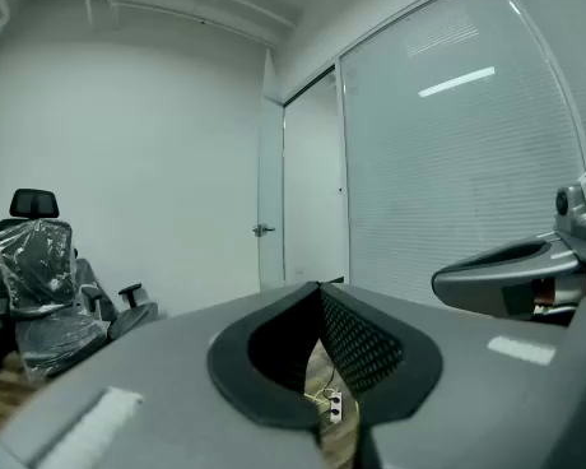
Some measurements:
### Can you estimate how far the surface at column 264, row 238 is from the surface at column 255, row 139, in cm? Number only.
129

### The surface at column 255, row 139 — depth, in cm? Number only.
190

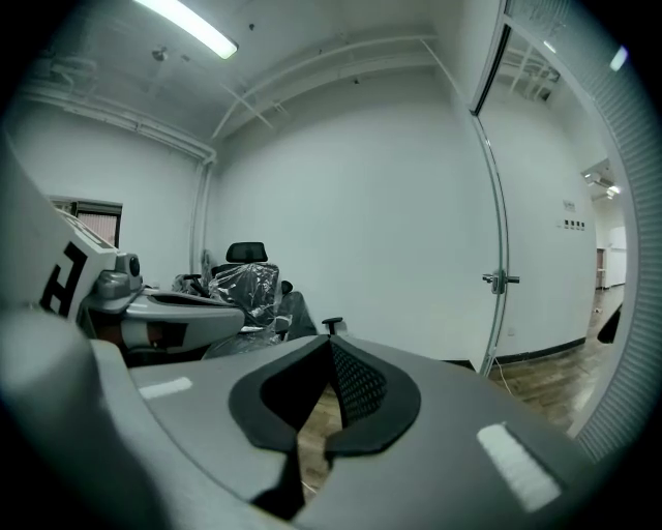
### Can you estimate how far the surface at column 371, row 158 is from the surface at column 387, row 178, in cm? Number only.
26

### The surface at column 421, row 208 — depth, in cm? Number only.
116

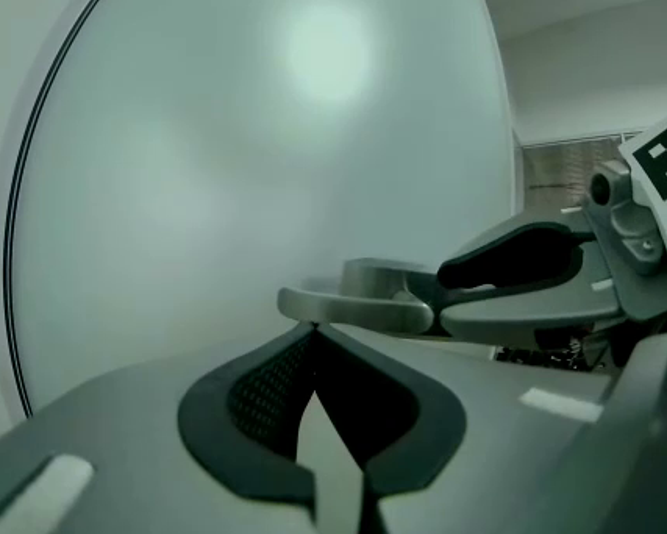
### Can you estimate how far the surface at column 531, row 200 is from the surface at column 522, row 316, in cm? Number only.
281

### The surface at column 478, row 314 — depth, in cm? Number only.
13

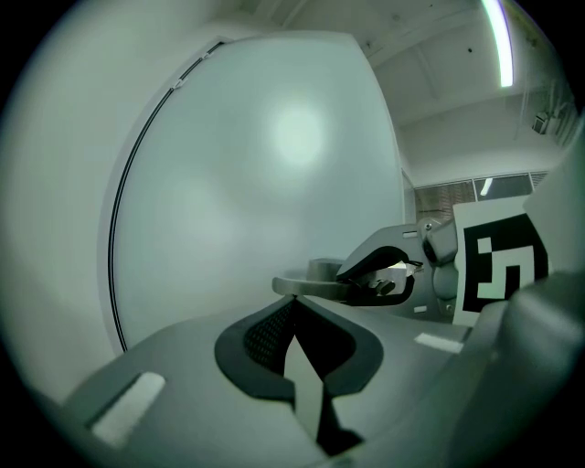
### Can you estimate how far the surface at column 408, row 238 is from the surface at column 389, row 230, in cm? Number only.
2

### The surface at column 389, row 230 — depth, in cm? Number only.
13

